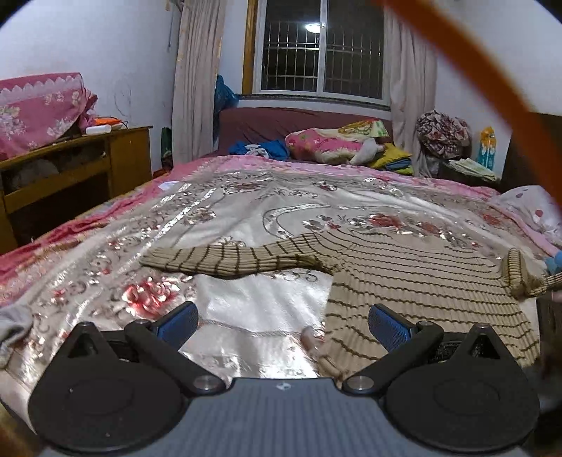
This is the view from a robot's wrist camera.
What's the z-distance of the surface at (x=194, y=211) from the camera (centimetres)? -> 62.3
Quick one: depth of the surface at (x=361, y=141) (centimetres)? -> 177.2
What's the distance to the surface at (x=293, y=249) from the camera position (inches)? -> 17.1
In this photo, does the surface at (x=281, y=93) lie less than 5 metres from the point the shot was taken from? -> Yes.
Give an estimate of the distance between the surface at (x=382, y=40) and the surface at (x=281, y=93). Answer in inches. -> 47.5
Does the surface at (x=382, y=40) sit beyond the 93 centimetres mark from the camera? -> Yes.
